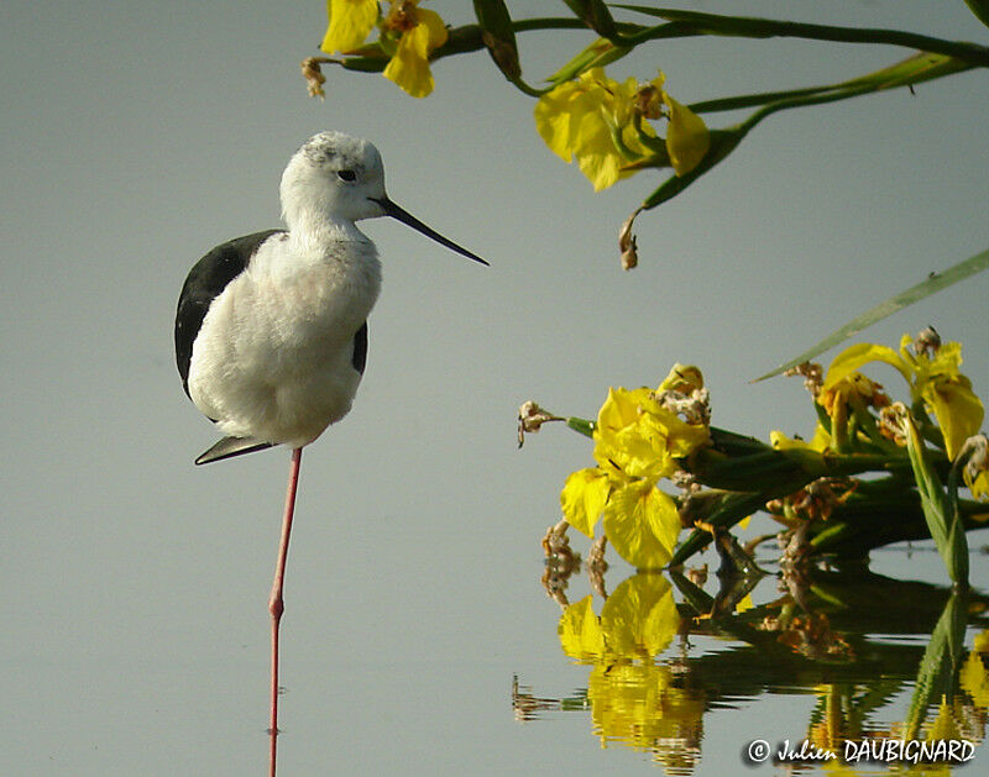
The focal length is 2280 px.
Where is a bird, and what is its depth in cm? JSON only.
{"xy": [288, 319], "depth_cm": 109.2}
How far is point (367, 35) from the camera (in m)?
0.87
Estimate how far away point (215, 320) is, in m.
1.11
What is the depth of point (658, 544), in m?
1.08
